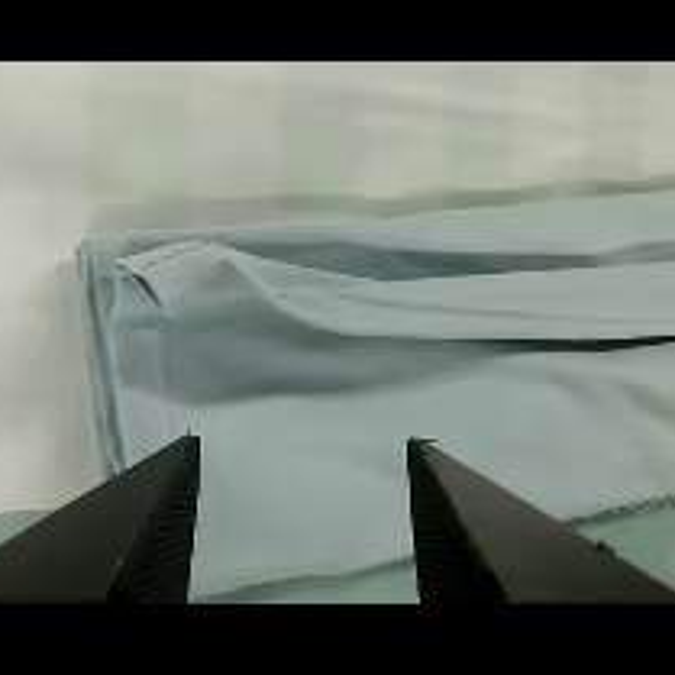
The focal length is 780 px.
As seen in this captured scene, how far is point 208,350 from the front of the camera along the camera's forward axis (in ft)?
0.991

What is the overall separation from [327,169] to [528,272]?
110 mm

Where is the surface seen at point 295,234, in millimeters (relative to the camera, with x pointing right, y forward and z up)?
(-17, 321, 43)

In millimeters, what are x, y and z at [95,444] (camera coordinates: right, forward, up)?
(-91, 290, -40)

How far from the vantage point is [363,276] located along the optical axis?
13.33 inches

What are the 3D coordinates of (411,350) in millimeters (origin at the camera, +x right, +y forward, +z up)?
(33, 342, -6)

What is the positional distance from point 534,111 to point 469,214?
6.3cm

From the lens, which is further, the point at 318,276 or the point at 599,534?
the point at 599,534

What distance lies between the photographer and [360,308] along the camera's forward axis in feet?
1.083

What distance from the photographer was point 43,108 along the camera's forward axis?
0.283 meters

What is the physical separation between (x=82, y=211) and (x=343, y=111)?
4.66 inches

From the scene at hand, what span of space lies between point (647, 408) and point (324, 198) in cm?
20.2

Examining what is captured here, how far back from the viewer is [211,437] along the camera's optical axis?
0.306 meters

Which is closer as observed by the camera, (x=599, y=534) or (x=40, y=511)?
(x=40, y=511)

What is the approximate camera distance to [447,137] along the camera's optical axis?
35.3 cm

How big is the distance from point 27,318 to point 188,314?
0.059m

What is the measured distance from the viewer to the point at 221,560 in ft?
0.995

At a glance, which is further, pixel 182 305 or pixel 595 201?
pixel 595 201

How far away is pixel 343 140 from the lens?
0.333 m

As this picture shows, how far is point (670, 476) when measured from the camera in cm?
40.6

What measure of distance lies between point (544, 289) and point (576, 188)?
0.175ft
